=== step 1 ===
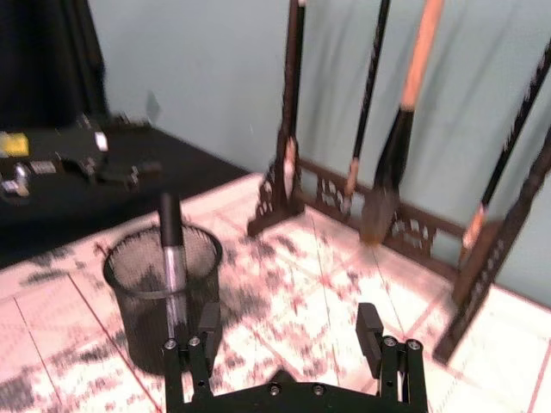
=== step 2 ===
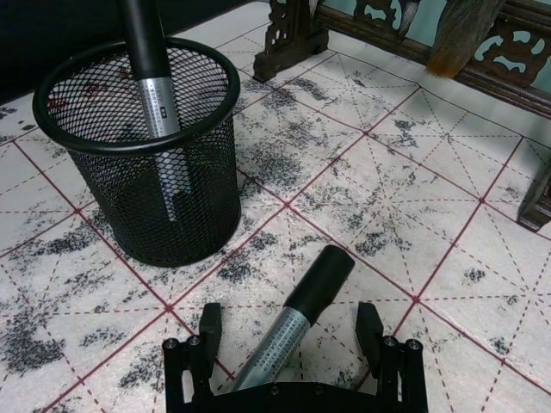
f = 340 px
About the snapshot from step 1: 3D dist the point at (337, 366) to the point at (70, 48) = 33.6 inches.
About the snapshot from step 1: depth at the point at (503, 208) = 14.2 inches.
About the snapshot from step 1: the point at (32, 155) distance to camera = 12.7 inches.
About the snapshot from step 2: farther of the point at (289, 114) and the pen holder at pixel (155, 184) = The point at (289, 114).
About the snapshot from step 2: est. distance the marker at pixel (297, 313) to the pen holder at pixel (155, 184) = 3.7 inches.
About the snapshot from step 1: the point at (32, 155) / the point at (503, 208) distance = 19.0 inches.
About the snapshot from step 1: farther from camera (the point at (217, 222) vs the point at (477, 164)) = The point at (217, 222).
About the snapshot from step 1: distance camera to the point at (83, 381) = 10.5 inches.
